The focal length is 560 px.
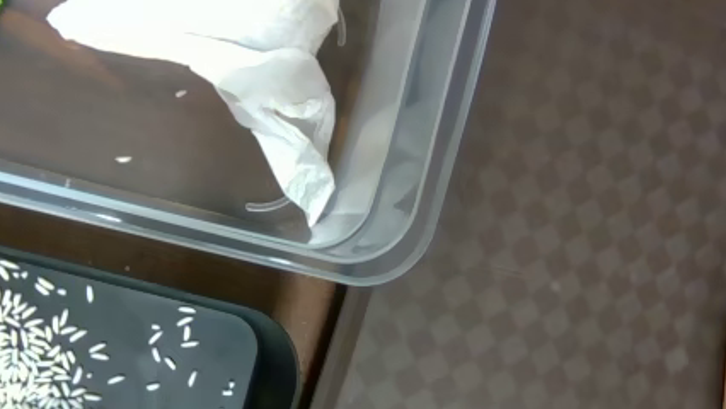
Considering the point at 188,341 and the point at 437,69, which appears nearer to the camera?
the point at 437,69

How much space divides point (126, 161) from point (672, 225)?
25.5cm

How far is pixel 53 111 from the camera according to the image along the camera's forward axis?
205 mm

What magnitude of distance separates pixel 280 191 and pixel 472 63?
10.1 cm

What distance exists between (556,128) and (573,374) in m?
0.115

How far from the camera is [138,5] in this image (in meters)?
0.204

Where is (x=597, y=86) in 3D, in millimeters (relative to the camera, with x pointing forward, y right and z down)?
(274, 108, -55)

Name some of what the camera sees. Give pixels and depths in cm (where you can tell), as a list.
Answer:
- glossy black tray (259, 365): 22.3 cm
- crumpled napkin (239, 24): 20.8 cm
- clear tub (426, 195)

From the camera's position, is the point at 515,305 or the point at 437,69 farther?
the point at 515,305

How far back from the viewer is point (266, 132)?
0.212 metres

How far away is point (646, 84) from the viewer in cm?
28.2

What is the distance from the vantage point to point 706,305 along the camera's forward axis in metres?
0.288

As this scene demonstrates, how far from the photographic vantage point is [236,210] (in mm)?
224

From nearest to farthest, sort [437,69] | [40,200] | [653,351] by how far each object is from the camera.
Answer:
1. [40,200]
2. [437,69]
3. [653,351]

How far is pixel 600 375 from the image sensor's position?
26.9 cm

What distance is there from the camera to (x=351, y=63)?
23.9 centimetres

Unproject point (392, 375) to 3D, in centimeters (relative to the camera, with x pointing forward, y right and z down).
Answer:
(23.9, 1.3, 7.5)

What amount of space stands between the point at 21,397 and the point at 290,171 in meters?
0.135
